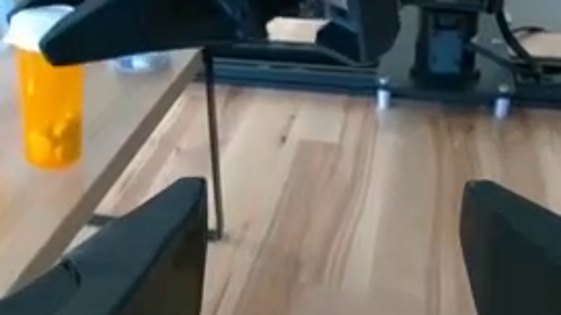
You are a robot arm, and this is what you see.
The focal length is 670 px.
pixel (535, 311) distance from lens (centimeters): 8.4
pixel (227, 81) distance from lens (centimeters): 67.9
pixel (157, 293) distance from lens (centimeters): 7.6
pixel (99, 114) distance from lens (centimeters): 32.8
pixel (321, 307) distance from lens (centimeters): 41.9
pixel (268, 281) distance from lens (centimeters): 43.9
